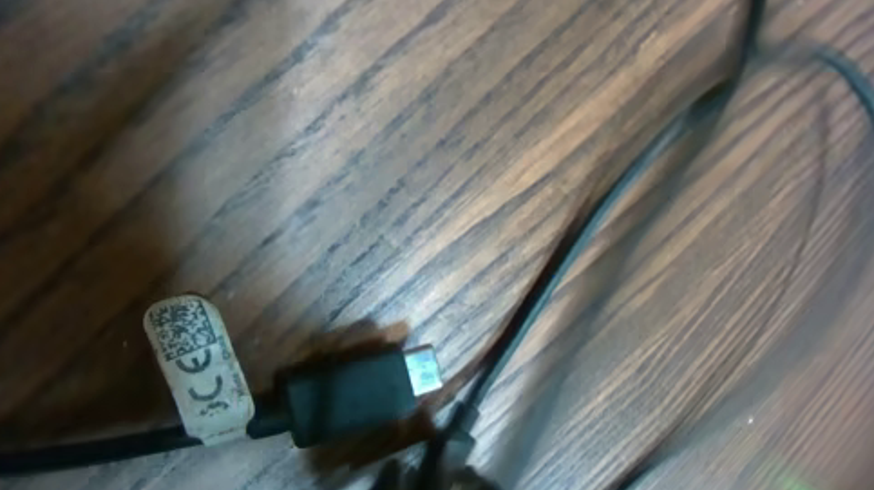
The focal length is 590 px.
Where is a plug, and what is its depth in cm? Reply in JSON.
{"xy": [341, 396], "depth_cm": 9.9}
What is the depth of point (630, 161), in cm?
12.3
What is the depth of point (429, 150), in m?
0.098
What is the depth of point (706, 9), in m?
0.119
